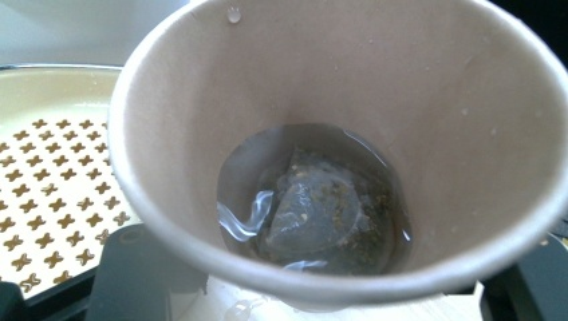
sensor-to-surface at (x=71, y=270) distance ... 13.1 centimeters
sensor-to-strainer pot at pixel (x=40, y=174) distance ... 15.6 centimeters
depth of the surface at (x=43, y=150) ... 16.5 centimeters
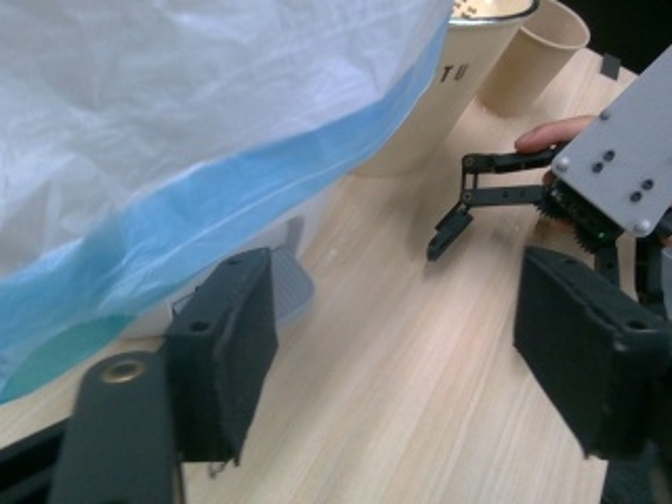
sensor-to-bag at pixel (x=116, y=135) distance ... 9.2 centimeters
sensor-to-surface at (x=250, y=370) distance ... 8.5 centimeters
depth of the surface at (x=166, y=91) ... 9.2 centimeters
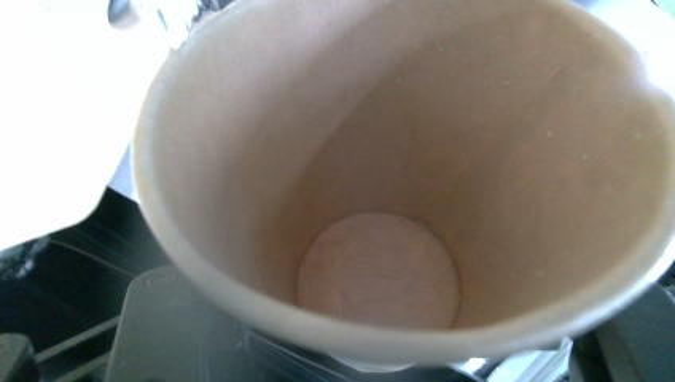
sensor-to-surface at (x=51, y=140) distance ... 29.6 centimeters
sensor-to-surface at (x=153, y=31) distance ... 33.6 centimeters
depth of the surface at (x=69, y=88) ... 28.2 centimeters
